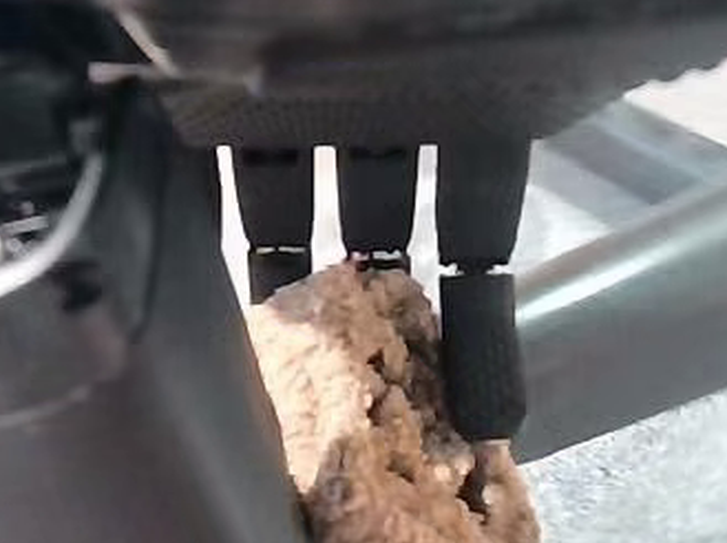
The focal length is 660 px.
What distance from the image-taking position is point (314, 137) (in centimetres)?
8.1

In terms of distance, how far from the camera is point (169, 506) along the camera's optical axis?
0.195 ft

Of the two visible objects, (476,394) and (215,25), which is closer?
(215,25)

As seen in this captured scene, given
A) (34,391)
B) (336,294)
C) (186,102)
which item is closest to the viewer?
(34,391)

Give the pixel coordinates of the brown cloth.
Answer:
(390, 466)

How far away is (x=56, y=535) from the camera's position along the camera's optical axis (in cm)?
5.7

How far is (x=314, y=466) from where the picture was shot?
0.093 m

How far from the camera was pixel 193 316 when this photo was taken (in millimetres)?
60

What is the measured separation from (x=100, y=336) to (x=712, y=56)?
2.16 inches

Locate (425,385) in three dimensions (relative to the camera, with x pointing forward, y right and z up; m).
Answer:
(0.120, 0.011, -0.021)

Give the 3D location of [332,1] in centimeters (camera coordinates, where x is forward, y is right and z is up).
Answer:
(5.2, -0.2, 2.0)

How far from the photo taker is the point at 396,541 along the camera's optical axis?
0.093 m

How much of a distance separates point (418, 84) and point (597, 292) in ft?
0.513

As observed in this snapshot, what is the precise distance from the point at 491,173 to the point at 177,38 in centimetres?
7.5

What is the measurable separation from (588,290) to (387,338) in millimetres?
111

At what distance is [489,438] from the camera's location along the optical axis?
11.8 cm

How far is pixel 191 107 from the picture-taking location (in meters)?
0.072

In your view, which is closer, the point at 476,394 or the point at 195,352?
the point at 195,352
